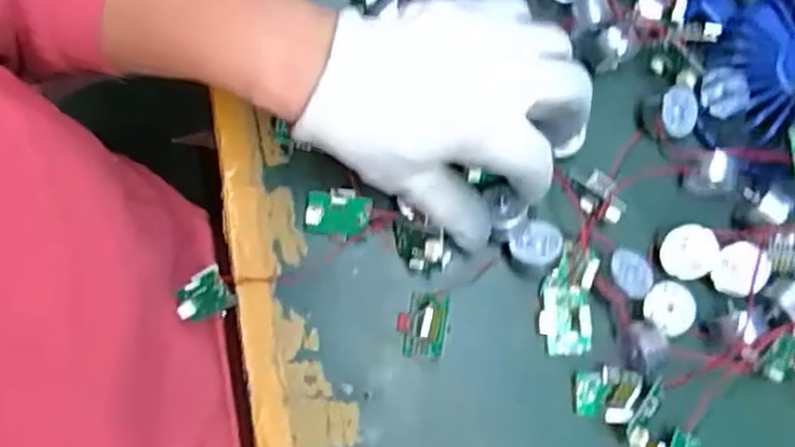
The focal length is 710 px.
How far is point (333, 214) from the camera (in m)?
0.33
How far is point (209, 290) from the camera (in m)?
0.34
